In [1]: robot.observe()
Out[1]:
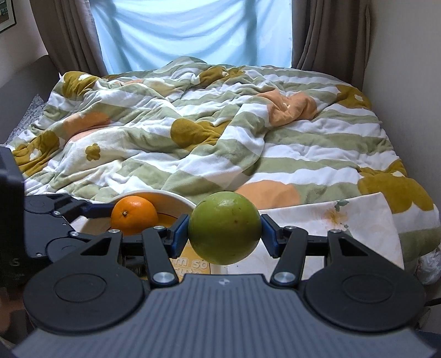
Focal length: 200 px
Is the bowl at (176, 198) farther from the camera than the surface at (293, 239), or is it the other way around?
the bowl at (176, 198)
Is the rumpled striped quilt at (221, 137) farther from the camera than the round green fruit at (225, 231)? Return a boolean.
true
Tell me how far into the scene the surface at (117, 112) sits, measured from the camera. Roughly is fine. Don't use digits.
seven hundred forty millimetres
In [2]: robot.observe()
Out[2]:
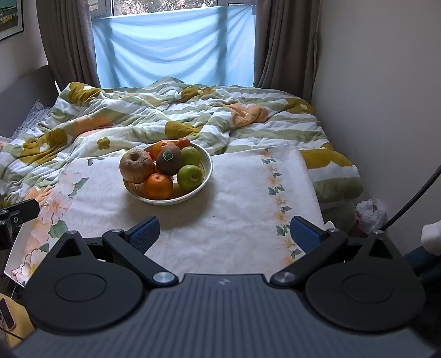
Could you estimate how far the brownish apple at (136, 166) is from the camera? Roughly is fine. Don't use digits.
three hundred seventy-two millimetres
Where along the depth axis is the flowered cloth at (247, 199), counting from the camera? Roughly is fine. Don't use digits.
four hundred fifteen millimetres
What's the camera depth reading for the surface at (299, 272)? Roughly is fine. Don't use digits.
fifty-nine millimetres
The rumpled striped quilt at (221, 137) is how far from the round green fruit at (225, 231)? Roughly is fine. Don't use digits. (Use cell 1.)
four hundred fifty-five millimetres
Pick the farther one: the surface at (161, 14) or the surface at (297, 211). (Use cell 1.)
the surface at (161, 14)
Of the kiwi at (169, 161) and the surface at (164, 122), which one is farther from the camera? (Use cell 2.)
the surface at (164, 122)
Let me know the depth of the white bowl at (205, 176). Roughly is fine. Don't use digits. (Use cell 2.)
four hundred thirty-five millimetres
